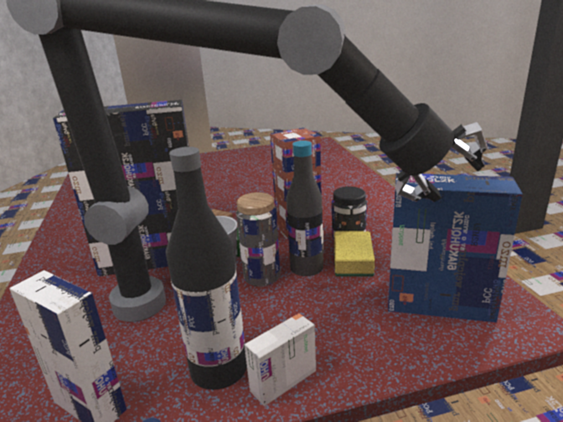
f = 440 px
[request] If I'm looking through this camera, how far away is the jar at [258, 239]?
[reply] Approximately 70.2 cm.
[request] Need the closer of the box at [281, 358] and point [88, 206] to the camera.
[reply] The box at [281, 358].
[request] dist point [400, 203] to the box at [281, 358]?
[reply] Approximately 25.5 cm.
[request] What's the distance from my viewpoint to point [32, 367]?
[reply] Approximately 61.3 cm.
